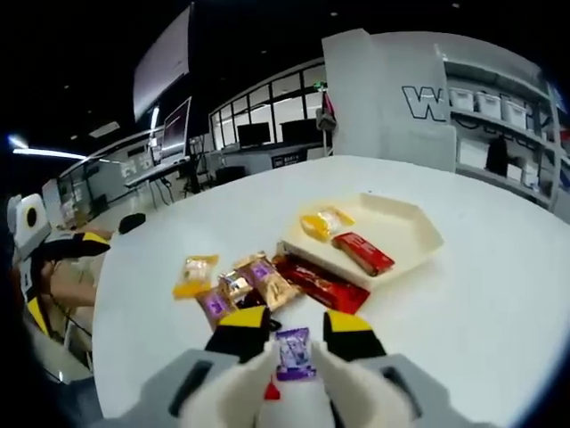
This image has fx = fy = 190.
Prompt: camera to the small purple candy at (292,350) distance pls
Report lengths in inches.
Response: Roughly 4.6 inches

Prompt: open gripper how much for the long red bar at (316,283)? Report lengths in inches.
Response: Roughly 1.1 inches

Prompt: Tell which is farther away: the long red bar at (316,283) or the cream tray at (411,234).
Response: The cream tray

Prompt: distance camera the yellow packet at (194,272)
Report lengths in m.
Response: Roughly 0.193 metres

